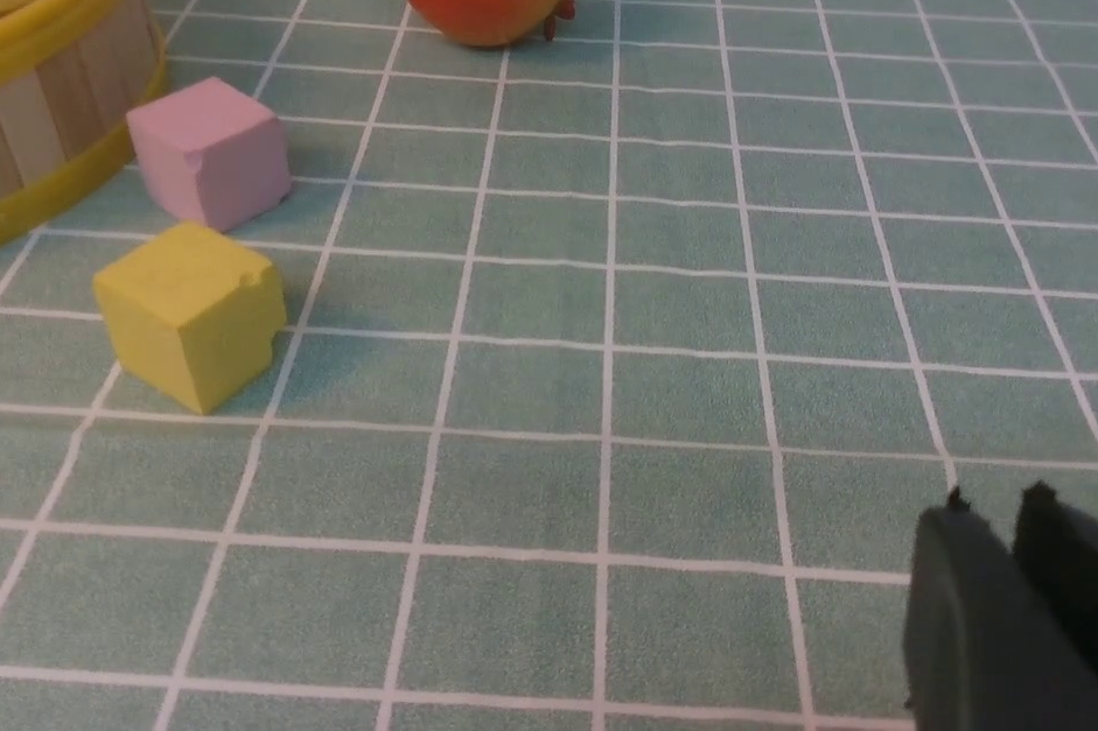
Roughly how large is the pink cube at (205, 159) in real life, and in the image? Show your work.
Real size ≈ 5.4 cm
Endpoints: (145, 185), (282, 127)
Size in pixels = √((282 - 145)² + (185 - 127)²) = 149 px
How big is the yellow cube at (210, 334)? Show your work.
Real size ≈ 4.9 cm
Endpoints: (148, 241), (244, 385)
Size in pixels = √((244 - 148)² + (385 - 241)²) = 173 px
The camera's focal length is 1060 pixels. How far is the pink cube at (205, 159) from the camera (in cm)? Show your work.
Distance from the camera = focal length × real size / size in pixels = 1060 × 5.4 / 149 = 38.4 cm
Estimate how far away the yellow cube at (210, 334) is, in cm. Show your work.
Distance from the camera = focal length × real size / size in pixels = 1060 × 4.9 / 173 = 30.0 cm
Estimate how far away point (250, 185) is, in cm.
36.6
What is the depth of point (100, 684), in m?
0.245
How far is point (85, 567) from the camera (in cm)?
26.7
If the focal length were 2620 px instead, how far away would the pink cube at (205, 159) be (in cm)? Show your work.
Distance from the camera = focal length × real size / size in pixels = 2620 × 5.4 / 149 = 95.0 cm
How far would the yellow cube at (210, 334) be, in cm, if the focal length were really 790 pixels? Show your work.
Distance from the camera = focal length × real size / size in pixels = 790 × 4.9 / 173 = 22.4 cm
